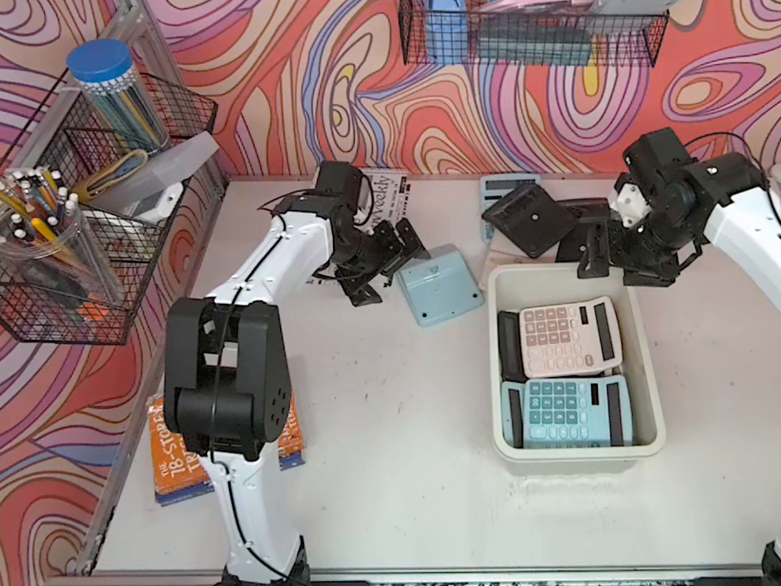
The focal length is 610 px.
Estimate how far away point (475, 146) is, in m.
1.216
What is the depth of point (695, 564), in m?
0.798
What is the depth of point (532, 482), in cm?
85.5
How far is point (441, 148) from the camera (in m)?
1.216
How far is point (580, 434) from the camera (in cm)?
82.7
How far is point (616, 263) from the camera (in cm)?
73.6
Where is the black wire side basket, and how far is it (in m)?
(64, 240), 0.625 m
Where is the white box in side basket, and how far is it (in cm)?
(151, 193), 73.6 cm
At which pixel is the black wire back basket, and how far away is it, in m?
(439, 27), 0.809 m
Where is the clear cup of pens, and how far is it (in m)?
(35, 220), 0.571 m
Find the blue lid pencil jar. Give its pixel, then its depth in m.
(105, 69), 0.703 m
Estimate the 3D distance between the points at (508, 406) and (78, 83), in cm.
67.5
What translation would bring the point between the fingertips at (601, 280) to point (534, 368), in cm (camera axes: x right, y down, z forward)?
-8.8, 13.4, 5.8
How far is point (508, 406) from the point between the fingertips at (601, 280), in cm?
22.3
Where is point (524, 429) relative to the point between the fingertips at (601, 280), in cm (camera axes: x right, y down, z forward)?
-10.6, 20.6, 0.0
